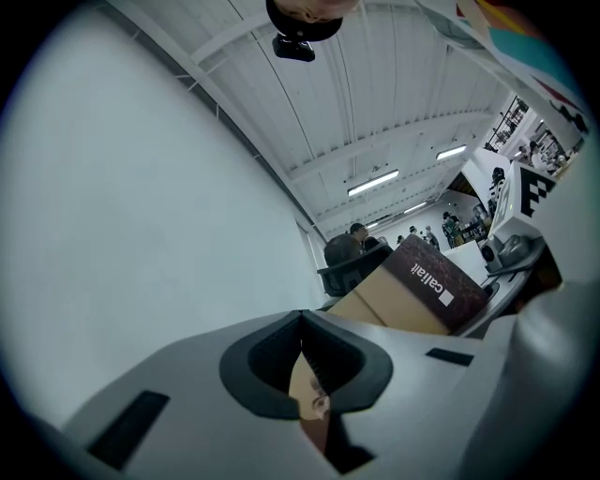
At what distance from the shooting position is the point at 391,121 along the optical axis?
153.8cm

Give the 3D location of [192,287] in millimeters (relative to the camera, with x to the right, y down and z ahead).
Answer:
(-363, 158, 401)

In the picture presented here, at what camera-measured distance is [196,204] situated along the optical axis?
0.54 m

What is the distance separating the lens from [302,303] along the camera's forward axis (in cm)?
118.5

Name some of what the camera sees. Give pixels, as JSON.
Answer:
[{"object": "book", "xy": [427, 287]}]

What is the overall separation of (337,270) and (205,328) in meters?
0.49

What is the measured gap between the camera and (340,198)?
315.8cm

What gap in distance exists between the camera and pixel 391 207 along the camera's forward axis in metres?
4.40

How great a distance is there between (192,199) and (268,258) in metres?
0.60

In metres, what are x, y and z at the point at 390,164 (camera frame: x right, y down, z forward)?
(1.904, -1.611, 2.470)

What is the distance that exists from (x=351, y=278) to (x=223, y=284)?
497 mm

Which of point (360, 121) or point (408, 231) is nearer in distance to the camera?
point (360, 121)

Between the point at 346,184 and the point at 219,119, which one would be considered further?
the point at 346,184

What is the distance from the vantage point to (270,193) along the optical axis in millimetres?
1585

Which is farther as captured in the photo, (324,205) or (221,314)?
(324,205)

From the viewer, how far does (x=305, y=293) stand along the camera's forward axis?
1341 millimetres

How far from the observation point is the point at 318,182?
2467mm

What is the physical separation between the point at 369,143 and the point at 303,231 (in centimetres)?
216.6
